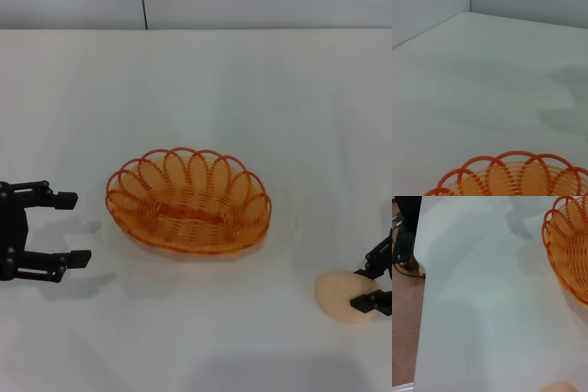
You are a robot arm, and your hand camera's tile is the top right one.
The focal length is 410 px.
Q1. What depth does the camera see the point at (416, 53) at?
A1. 72.4 cm

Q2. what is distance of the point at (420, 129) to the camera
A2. 49.8 cm

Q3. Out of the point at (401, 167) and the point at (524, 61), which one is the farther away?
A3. the point at (524, 61)

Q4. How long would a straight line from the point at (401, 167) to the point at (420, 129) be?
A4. 7.6 cm

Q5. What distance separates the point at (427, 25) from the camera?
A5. 82.2 cm

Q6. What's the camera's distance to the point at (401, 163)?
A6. 43.6 cm

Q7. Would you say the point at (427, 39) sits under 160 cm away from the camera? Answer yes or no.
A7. yes

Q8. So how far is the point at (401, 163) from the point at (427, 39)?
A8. 40.2 cm

